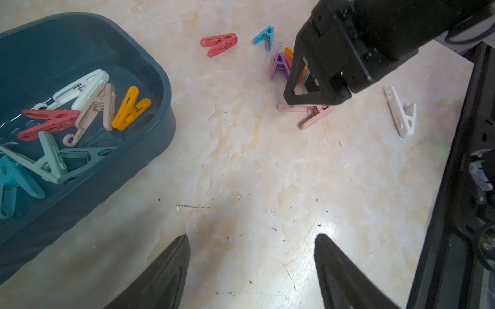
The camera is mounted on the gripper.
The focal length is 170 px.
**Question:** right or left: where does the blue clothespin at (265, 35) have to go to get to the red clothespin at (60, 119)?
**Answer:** left

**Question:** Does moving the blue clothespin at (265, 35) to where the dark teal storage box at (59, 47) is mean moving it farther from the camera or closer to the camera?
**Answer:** closer

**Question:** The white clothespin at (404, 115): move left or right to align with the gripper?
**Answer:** left

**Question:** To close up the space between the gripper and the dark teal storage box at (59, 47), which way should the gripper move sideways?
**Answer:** left

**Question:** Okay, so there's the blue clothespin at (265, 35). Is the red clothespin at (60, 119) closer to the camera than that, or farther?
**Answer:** closer

